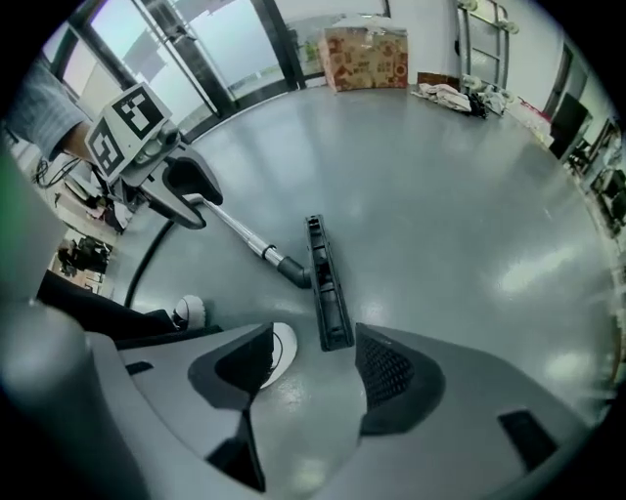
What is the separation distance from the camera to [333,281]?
193 millimetres

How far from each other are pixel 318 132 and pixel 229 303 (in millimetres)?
698

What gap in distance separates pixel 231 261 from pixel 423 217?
1.568ft

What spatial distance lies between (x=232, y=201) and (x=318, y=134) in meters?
0.438

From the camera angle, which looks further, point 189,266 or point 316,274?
point 189,266

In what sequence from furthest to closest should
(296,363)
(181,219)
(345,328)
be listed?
(296,363), (345,328), (181,219)

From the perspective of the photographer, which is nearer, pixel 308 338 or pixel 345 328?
pixel 345 328

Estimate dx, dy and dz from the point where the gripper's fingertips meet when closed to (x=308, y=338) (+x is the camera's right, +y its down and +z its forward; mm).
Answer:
(1, 106, 141)

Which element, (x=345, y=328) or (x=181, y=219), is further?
(x=345, y=328)

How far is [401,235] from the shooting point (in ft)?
0.915

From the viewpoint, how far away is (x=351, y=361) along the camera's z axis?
0.699 feet

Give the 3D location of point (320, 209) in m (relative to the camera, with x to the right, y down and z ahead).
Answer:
(0.021, -0.102, 0.357)

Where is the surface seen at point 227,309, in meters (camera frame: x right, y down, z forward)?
(-0.200, 0.138, 0.312)

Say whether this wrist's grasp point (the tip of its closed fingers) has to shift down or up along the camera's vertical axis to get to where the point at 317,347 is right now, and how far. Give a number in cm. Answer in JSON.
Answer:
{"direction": "down", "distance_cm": 11.9}

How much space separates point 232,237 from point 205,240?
0.124 m

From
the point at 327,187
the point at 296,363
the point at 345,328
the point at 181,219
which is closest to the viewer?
the point at 181,219

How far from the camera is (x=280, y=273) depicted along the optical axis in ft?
1.033

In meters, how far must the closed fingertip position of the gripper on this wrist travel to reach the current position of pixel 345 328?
0.117

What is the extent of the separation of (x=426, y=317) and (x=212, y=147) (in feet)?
4.718

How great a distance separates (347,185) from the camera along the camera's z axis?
36.8cm

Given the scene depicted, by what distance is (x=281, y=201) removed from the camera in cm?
40.3

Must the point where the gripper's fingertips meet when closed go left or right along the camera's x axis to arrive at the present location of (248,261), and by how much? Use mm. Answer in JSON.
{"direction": "left", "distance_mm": 148}

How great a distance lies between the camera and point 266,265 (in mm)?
333

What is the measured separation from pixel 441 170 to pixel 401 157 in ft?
0.411

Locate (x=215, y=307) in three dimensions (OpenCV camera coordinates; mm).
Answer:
(-240, 141, 322)

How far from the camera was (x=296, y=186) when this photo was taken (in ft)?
1.355

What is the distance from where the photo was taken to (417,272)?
24.2cm
